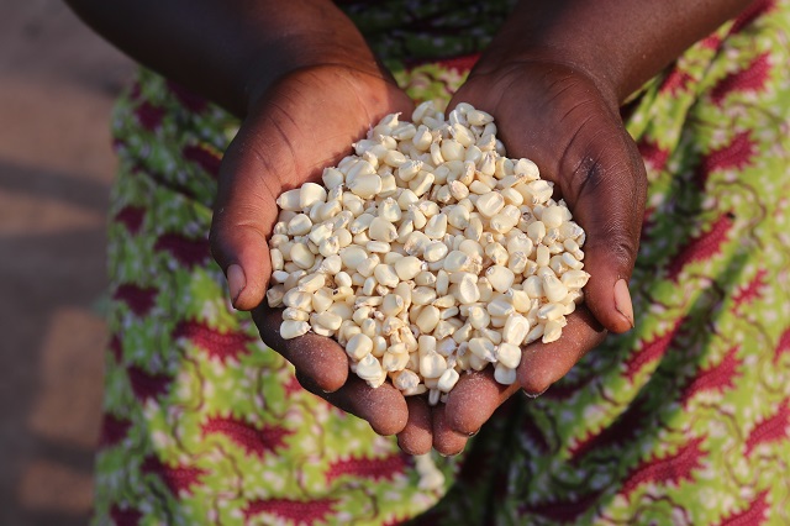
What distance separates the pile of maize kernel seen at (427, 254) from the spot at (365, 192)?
The distance is about 4.3 cm.
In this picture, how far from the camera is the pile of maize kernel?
Depth: 61.1 cm.
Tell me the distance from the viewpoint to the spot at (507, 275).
The camera is 60.0 cm from the spot at (507, 275).
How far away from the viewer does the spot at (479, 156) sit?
I'd estimate 63.0 cm.
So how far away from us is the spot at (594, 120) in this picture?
61.4 cm.
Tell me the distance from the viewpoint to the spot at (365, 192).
Somewhere near 62.9 cm.
